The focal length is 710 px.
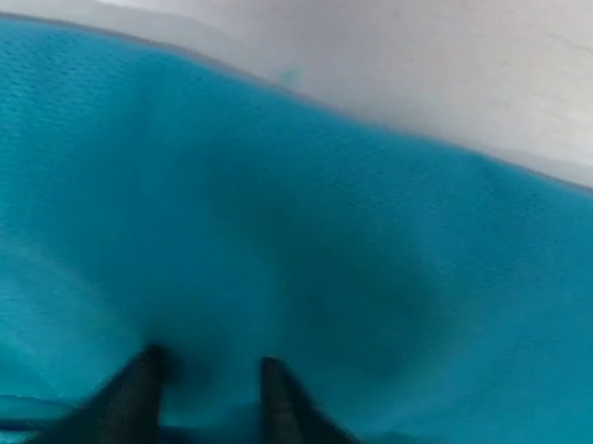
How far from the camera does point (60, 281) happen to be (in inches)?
5.28

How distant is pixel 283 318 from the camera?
0.490 feet

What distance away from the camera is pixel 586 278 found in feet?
0.54

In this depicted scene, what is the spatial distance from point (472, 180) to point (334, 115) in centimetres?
3.3

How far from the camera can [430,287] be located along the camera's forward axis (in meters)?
0.15

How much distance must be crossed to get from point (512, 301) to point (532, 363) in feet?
0.07

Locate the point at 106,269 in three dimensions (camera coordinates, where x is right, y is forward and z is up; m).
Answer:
(-0.037, 0.136, -0.009)

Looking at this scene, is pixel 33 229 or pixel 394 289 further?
pixel 394 289

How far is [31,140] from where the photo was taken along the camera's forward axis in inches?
4.84

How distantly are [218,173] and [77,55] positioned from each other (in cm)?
3.3

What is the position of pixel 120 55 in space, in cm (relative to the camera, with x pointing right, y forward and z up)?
(-3.1, 12.6, 2.9)

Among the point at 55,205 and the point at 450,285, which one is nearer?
the point at 55,205

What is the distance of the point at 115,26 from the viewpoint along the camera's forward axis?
136mm

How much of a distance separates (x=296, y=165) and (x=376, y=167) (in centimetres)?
1.6

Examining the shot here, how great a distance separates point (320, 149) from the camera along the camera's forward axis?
5.43 inches

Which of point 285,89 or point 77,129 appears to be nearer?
point 77,129

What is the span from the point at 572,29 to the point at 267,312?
0.09 m

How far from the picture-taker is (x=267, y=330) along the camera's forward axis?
150mm

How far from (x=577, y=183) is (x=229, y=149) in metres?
0.09

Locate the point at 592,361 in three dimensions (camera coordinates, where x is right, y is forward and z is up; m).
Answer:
(0.072, 0.178, -0.035)

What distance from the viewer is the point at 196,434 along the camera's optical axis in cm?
15.8
